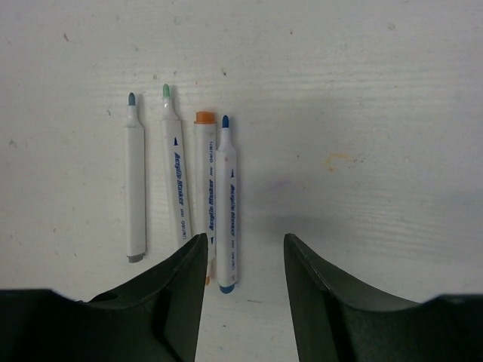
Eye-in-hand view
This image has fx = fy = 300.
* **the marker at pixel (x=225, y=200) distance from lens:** 18 cm.
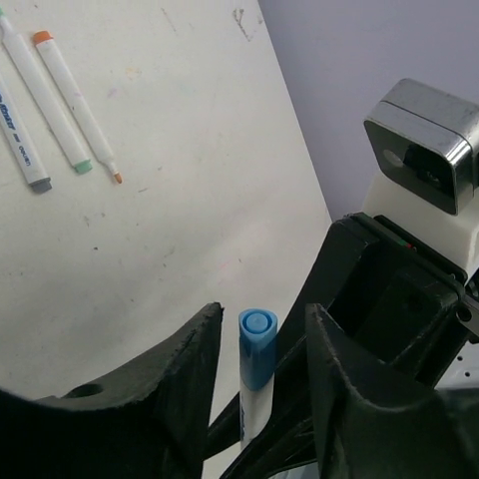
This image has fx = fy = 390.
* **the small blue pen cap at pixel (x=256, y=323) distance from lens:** 13 cm.
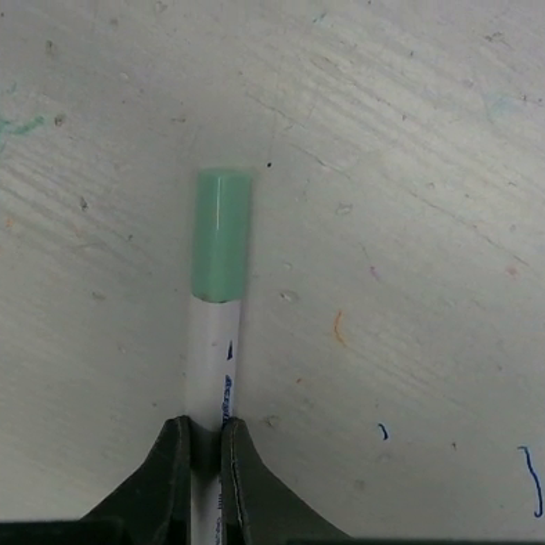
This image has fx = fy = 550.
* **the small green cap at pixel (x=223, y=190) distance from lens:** 13 cm.
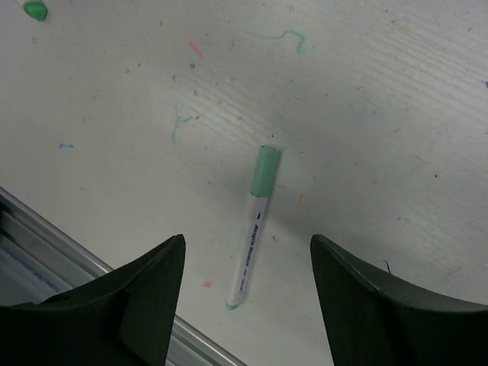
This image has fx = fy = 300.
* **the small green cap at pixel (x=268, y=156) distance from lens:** 18 cm.
